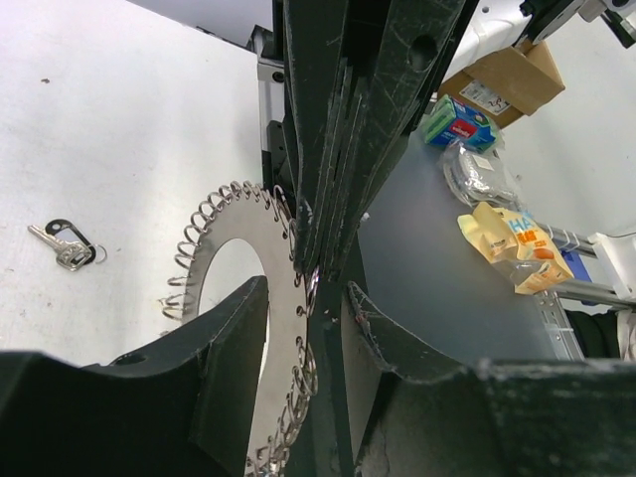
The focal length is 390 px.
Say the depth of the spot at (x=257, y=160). 19.5 inches
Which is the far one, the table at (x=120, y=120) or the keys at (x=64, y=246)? the table
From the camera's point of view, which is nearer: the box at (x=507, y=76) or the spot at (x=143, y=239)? the spot at (x=143, y=239)
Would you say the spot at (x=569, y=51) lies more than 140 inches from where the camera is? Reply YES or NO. NO
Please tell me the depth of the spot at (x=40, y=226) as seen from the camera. 13.0 inches
